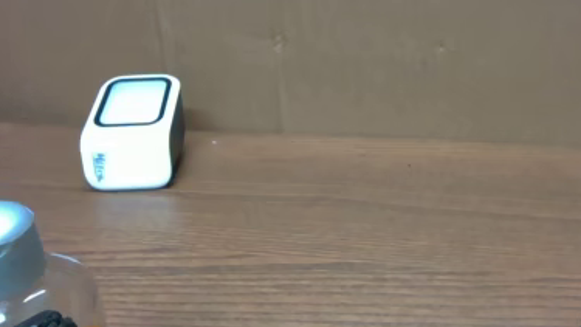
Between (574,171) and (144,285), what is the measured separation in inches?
17.45

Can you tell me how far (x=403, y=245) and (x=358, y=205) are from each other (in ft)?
0.245

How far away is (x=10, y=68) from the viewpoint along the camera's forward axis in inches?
28.44

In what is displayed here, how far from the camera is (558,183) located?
49.6 cm

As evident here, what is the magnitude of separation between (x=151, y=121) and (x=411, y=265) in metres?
0.302

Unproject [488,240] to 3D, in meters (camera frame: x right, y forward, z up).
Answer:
(0.171, 0.419, -0.067)

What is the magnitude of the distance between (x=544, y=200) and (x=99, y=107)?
46.7 cm

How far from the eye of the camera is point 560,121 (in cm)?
56.3

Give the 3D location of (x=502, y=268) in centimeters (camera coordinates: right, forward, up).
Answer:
(16.9, 38.6, -8.4)

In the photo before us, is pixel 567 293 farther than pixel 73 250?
No

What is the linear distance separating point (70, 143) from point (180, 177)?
19.7 cm

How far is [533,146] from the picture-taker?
57.8 cm

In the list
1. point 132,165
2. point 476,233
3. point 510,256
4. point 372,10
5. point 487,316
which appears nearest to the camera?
point 487,316

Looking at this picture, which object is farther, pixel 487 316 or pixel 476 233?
pixel 476 233

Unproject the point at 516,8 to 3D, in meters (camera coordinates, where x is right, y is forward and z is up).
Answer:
(0.246, 0.523, 0.169)

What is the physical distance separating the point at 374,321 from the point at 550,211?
0.225 meters

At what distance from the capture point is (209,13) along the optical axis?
2.004 ft

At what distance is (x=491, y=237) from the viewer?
42.3cm

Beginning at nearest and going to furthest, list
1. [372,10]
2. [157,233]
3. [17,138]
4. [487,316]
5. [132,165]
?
[487,316] → [157,233] → [132,165] → [372,10] → [17,138]

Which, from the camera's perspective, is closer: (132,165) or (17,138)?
(132,165)

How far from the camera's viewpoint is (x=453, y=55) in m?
0.561

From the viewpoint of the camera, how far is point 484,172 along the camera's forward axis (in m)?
0.527

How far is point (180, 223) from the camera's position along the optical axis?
477 millimetres
